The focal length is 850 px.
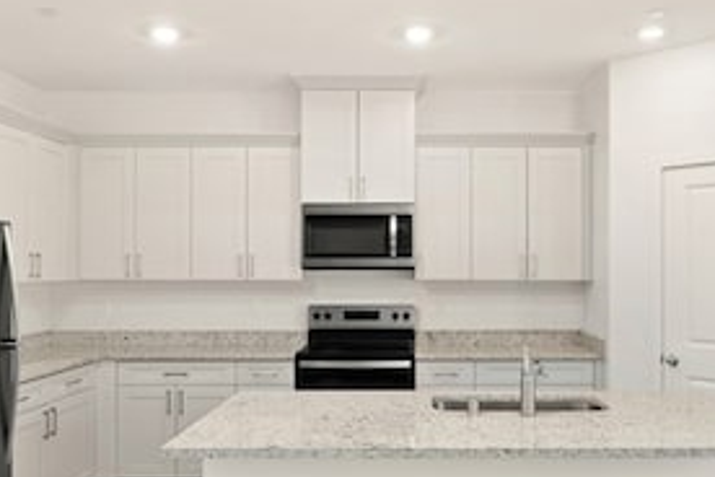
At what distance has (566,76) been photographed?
5208 mm

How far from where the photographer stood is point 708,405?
10.0 feet

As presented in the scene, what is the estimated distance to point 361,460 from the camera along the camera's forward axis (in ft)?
8.31

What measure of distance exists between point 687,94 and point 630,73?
38cm

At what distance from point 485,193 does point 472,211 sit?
0.47 ft

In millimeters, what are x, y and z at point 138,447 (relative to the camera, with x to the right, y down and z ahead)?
(-1322, 1278, 5233)

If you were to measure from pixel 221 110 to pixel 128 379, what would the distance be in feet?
6.12

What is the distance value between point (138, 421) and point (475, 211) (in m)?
2.47

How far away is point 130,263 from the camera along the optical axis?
5607mm

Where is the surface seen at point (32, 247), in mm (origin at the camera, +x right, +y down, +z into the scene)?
(-1872, 61, 5072)

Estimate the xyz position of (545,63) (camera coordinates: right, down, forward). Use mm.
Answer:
(1100, -1011, 4913)

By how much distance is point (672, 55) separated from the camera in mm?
4517

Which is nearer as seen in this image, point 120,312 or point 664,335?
point 664,335

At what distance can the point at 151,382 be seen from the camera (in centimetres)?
526

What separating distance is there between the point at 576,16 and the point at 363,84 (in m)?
1.67

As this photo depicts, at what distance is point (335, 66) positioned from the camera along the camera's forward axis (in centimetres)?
507

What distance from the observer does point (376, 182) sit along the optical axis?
5.36 m

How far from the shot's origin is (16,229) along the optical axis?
4.89 m

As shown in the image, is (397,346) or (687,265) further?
(397,346)

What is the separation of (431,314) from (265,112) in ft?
5.75
